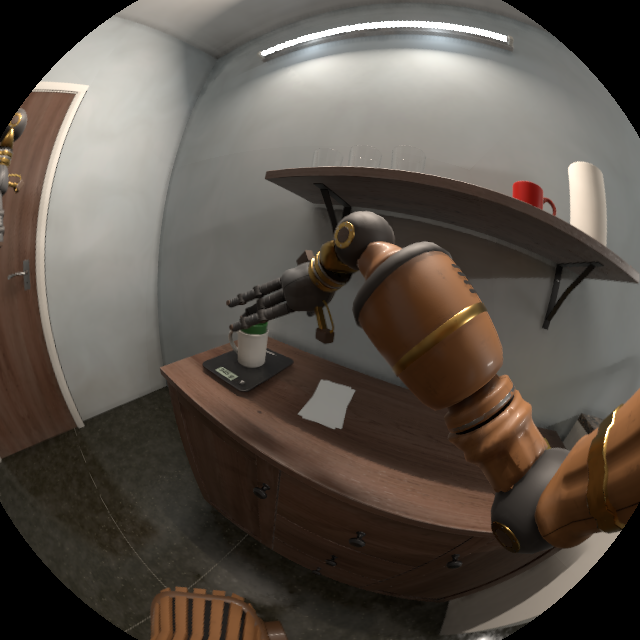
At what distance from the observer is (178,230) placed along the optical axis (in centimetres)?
101.1

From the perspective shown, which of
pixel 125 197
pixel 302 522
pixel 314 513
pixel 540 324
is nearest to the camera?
pixel 314 513

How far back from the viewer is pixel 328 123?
1.814 feet

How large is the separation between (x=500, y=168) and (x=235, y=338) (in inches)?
45.03

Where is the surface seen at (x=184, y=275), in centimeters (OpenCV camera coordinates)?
(-73.5, -24.1, 103.3)

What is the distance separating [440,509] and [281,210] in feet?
2.95

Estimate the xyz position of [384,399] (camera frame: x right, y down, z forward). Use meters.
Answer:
(0.172, 0.212, 0.548)

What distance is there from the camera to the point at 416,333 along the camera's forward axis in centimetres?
15.6

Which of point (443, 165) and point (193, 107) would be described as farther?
point (193, 107)

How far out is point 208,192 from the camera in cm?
85.4

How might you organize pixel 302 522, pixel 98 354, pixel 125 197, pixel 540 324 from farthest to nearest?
pixel 98 354
pixel 125 197
pixel 540 324
pixel 302 522

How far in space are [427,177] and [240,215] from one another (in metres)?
0.72

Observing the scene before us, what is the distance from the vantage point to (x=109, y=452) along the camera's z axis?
0.70 meters

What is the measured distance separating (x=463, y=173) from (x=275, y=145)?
666 millimetres

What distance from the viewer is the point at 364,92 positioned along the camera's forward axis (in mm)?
466

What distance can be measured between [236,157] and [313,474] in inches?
44.26

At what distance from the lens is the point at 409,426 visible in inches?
17.67

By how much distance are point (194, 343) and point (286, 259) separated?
0.77 metres

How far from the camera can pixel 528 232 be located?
285 mm

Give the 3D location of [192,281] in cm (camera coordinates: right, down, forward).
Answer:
(-65.7, -19.8, 100.2)

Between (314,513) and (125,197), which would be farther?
(125,197)

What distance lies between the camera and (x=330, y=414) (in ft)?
1.51

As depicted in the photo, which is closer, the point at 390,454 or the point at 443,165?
the point at 390,454
